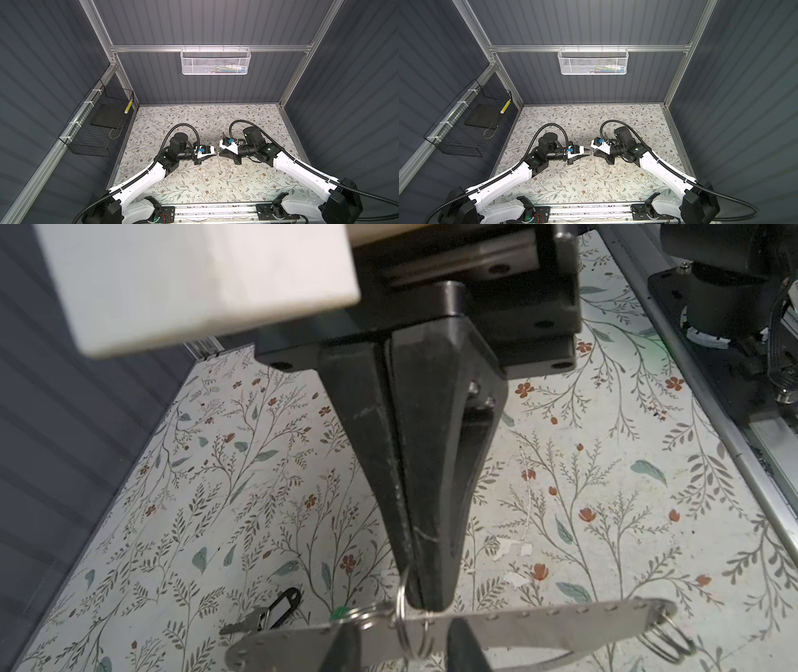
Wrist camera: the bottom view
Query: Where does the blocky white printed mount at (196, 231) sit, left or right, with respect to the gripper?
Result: left
